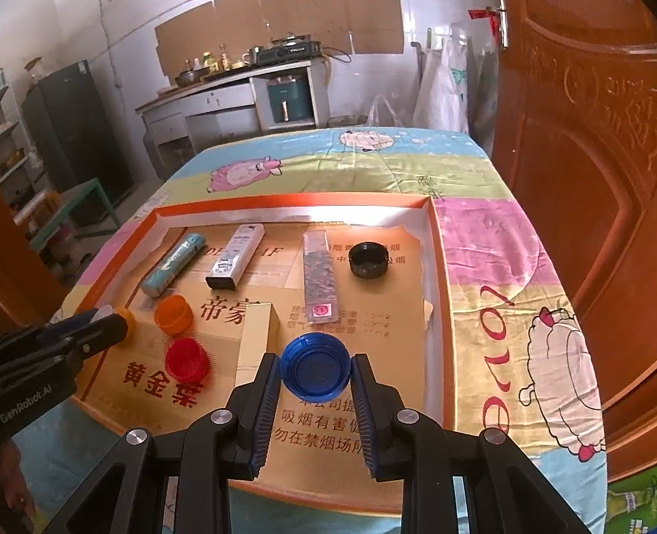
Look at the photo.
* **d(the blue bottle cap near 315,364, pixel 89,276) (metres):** 0.33
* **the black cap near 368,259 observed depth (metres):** 0.21
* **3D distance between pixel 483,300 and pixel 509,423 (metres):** 0.09
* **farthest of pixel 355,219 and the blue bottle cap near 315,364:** pixel 355,219
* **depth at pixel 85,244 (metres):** 1.48
